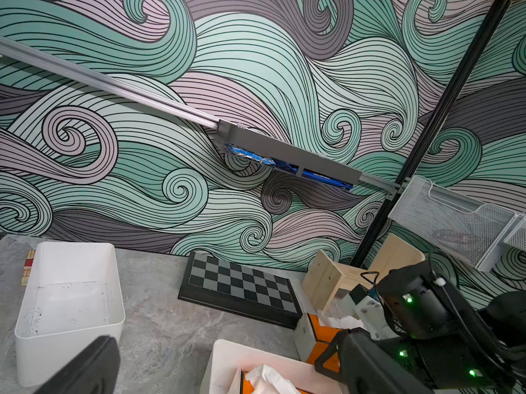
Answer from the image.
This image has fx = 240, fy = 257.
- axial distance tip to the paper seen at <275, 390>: 13.3 cm.
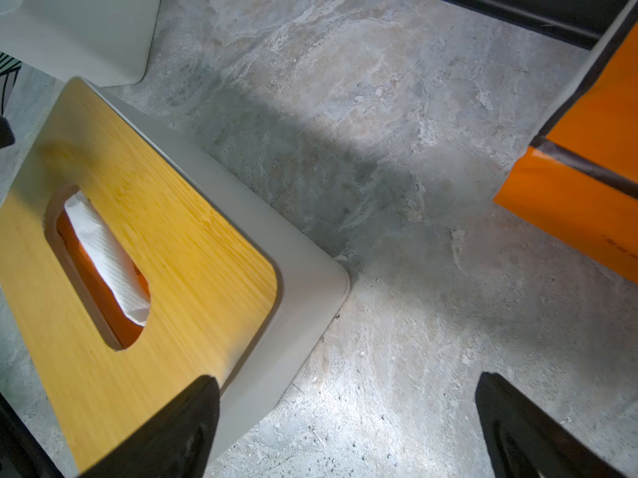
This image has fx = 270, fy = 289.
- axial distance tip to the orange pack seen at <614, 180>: 2.3 cm.
